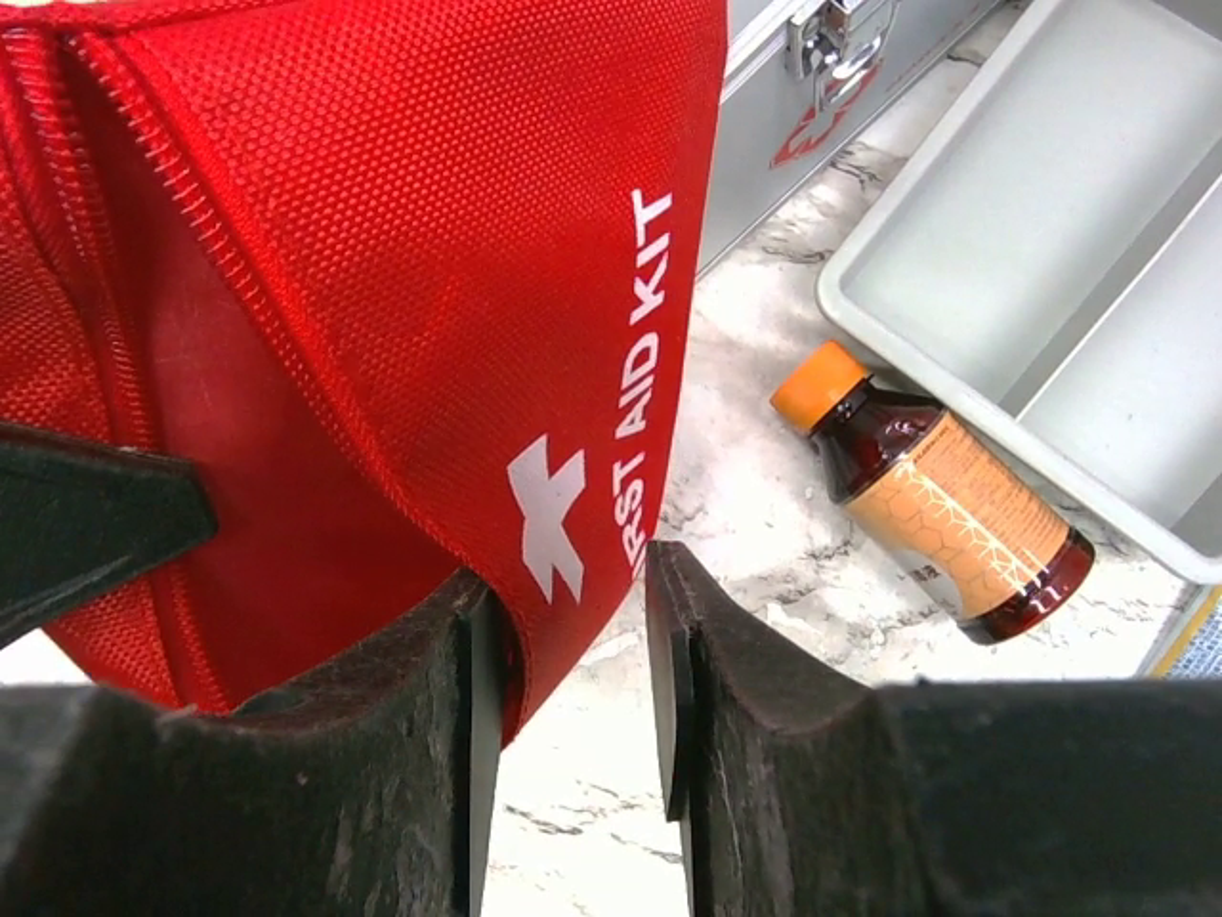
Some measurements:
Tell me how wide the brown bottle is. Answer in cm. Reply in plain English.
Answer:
Maybe 3.9cm.
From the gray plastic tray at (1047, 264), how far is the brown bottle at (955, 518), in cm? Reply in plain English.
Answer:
They're about 9.8cm apart.
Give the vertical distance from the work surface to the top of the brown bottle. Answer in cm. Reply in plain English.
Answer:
Its top is 4.4cm up.
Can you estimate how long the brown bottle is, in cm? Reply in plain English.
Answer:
It's about 9.7cm long.
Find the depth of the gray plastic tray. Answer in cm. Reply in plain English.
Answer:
It's about 24.3cm away.
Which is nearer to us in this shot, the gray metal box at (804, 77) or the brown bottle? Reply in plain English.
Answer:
The gray metal box is nearer.
